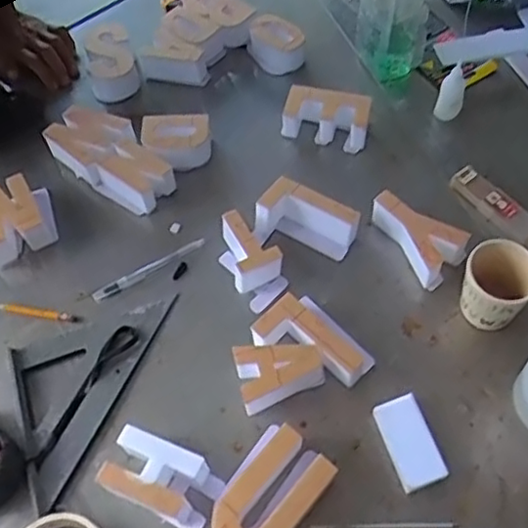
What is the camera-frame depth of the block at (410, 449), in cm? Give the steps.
Edges: (392, 399), (429, 485)
True span parallel to the image plane ≈ 9.1 cm
Span in the image = sqrt((429 - 392)^2 + (485 - 399)^2) = 94 px
Focal length ≈ 640 px
Depth = focal length * true span / span in the image = 640 * 9.1 / 94 = 62.0 cm
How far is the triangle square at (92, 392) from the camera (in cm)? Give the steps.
Edges: (174, 295), (43, 514)
True span parallel to the image plane ≈ 26.2 cm
Span in the image = sqrt((174 - 43)^2 + (514 - 295)^2) = 255 px
Depth = focal length * true span / span in the image = 640 * 26.2 / 255 = 65.8 cm
